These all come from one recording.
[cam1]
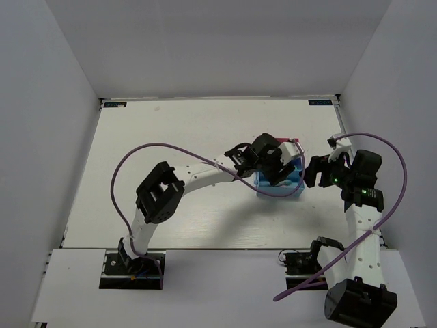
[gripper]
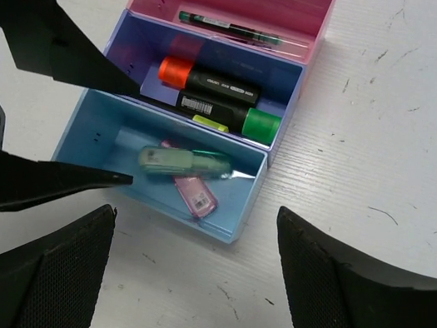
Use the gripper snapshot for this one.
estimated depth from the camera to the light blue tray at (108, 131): 326 mm
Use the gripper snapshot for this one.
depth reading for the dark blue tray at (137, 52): 322 mm
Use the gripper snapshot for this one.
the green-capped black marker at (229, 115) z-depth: 311 mm
